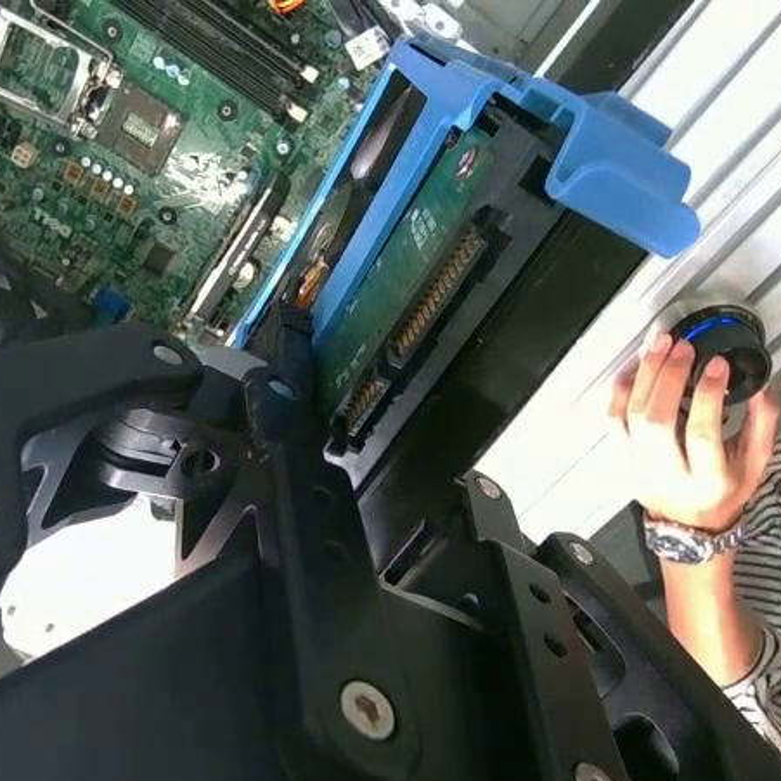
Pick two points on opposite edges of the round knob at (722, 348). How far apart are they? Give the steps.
True size ~ 6.5 cm
Endpoints: (710, 307), (739, 405)
Size in pixels = sqrt((739 - 710)**2 + (405 - 307)**2) = 102 px
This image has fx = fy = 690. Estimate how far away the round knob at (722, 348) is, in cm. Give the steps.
Distance = focal length * true size / size in pixels = 690 * 6.5 / 102 = 44.0 cm
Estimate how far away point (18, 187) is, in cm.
43.0
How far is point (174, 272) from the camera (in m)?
0.454
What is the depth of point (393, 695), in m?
0.067
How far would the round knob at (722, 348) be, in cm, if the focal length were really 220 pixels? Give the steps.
Distance = focal length * true size / size in pixels = 220 * 6.5 / 102 = 14.0 cm
